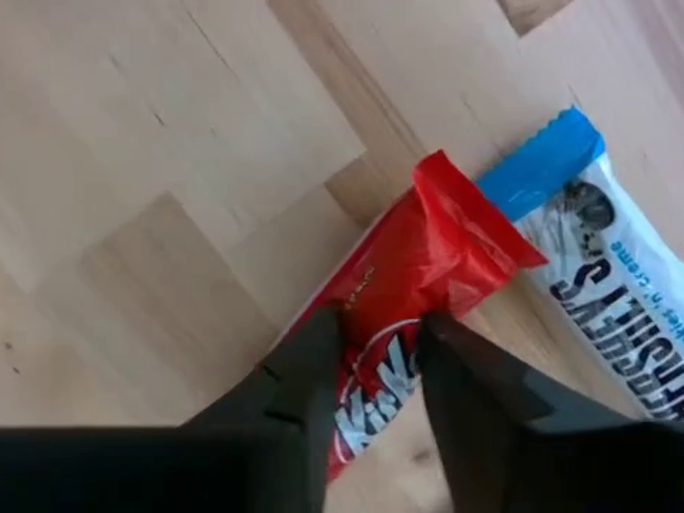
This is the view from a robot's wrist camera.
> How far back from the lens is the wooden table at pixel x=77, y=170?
Its depth is about 10.8 cm.
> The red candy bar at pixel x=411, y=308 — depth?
It's 9.9 cm away.
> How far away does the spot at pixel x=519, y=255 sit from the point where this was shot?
I'd say 10.1 cm.
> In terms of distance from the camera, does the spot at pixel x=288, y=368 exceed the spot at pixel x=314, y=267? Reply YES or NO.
NO.
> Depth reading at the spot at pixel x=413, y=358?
10.3 cm, roughly.
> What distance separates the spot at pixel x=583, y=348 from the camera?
Around 12.0 cm.
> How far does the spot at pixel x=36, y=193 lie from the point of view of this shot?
Somewhere near 10.9 cm.
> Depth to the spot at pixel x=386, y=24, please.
I'd say 10.6 cm.
